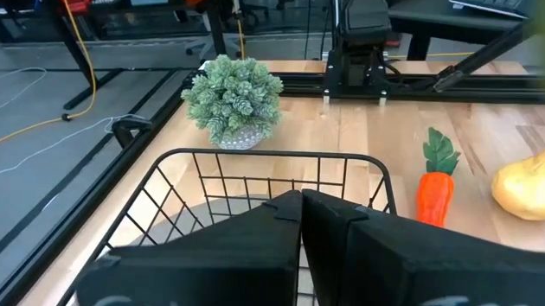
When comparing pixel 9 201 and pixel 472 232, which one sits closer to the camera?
pixel 472 232

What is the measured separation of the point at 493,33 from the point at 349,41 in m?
0.379

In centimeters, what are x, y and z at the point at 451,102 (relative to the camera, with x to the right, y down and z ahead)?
(32.8, -9.3, 50.7)

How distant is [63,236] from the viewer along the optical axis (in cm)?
37.0

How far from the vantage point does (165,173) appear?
45.6cm

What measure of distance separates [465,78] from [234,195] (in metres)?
0.481

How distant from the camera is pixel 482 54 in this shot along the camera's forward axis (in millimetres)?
448

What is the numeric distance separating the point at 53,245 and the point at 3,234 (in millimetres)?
1781

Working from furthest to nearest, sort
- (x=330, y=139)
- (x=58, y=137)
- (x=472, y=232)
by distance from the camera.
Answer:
1. (x=58, y=137)
2. (x=330, y=139)
3. (x=472, y=232)

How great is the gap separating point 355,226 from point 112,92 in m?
3.283

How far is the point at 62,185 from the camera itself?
185.4 centimetres

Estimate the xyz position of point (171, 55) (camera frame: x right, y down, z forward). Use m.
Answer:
(-1.224, -1.181, 3.406)

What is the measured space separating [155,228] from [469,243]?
39.4 centimetres

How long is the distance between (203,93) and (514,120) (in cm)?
50.0

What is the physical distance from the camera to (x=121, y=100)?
2681mm

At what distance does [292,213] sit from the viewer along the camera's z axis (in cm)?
7.3

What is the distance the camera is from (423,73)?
582mm

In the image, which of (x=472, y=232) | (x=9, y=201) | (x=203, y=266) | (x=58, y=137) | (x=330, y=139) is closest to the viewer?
(x=203, y=266)

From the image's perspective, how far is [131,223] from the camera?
0.391 m

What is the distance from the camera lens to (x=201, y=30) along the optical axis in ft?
11.283

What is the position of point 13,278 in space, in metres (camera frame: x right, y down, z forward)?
(-0.301, 0.146, 0.325)

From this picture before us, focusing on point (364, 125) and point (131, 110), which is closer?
point (364, 125)
